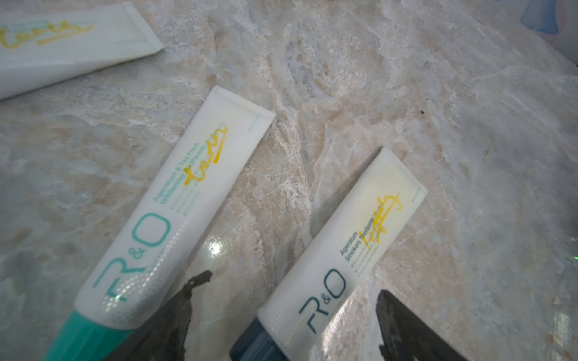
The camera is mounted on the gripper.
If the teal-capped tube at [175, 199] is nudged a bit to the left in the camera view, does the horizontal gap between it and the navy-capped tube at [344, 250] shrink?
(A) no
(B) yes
A
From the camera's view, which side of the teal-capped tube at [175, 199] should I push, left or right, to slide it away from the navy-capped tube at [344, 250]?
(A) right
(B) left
A
